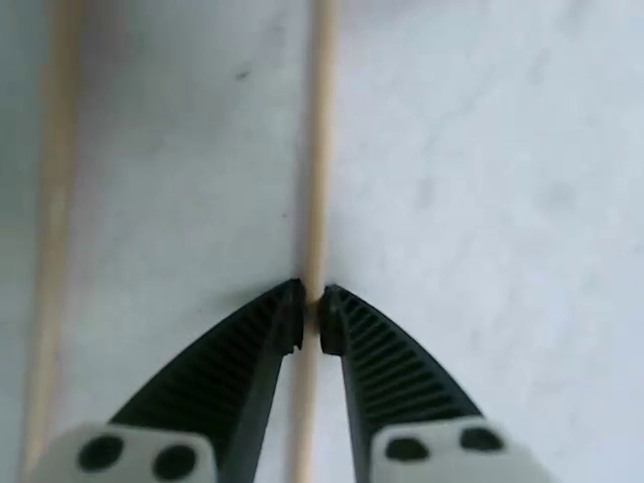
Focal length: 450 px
**Find the distance between the chopstick at pixel 320,150 and the camera. Measure in cm.**
13 centimetres or so.

**Judge whether the point at 380,397 lies more than 5 centimetres away from the camera.**
yes

**Can you tell how far the point at 535,353 is from the camera? Measure in cm.**
About 15 centimetres from the camera.

**Would you say the point at 614,378 sits under 20 centimetres away from the camera?**
yes

**What's the distance between the chopstick at pixel 320,150 and the point at 380,397? Measure in cm.**
The distance is about 7 centimetres.

**How far from the camera would you say the point at 39,359 is? Measure in cm.**
Roughly 14 centimetres.

**What's the depth of the point at 346,246 in this frame? Measure in cm.**
14 centimetres.

